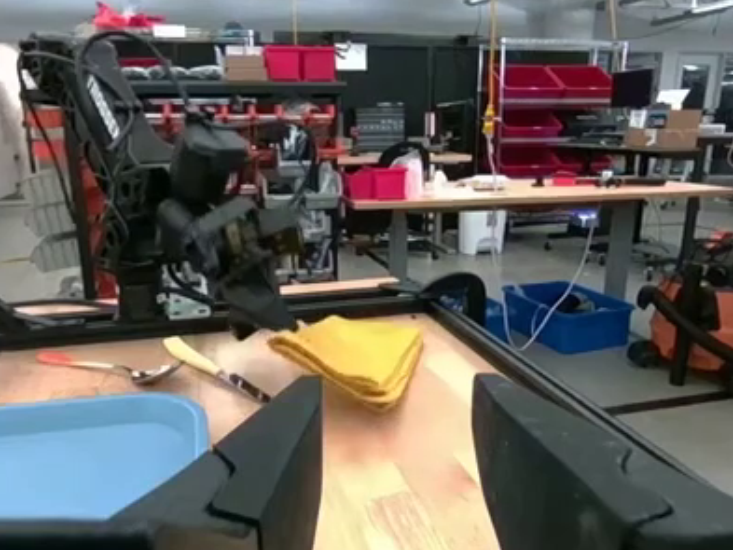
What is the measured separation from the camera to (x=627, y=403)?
2.25 m

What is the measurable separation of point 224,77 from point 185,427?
188.4 cm

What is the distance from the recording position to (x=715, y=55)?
5.48 meters

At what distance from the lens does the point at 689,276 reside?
7.892 feet

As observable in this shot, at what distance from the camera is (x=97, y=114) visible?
683mm

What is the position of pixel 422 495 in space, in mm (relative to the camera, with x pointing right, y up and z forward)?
(38, -153, 417)

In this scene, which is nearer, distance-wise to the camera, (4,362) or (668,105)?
(4,362)

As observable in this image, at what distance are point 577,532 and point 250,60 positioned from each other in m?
2.24

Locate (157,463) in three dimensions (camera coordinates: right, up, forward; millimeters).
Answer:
(-160, -144, 450)

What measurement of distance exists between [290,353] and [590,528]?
0.50 metres

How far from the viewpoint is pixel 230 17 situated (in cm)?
498.5

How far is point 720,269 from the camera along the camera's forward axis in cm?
236.2

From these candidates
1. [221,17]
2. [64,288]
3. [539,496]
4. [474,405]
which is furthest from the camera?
[221,17]

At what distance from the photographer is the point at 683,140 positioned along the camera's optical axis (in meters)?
3.57

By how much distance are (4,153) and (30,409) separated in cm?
592.8

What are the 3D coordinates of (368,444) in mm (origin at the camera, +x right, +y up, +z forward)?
(1, -136, 479)

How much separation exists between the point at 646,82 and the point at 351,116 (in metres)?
1.86

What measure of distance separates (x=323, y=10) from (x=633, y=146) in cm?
273.4

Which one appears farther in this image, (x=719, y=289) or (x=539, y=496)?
(x=719, y=289)

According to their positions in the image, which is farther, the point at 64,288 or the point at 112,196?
the point at 64,288

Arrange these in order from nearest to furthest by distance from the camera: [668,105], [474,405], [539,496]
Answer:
[539,496] → [474,405] → [668,105]

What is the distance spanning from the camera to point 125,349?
67.1 centimetres

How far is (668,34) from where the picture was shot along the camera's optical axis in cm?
547.3
